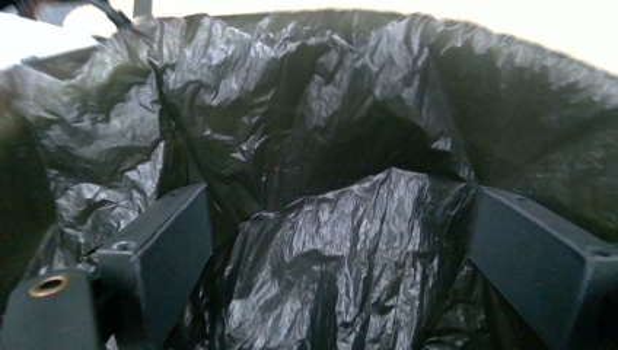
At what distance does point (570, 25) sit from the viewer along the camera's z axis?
12.75 inches

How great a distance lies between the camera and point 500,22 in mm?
328

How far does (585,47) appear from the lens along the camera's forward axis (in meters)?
0.31

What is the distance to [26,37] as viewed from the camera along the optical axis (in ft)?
0.51

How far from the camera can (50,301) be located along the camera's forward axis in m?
0.05

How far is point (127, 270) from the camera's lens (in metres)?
0.06
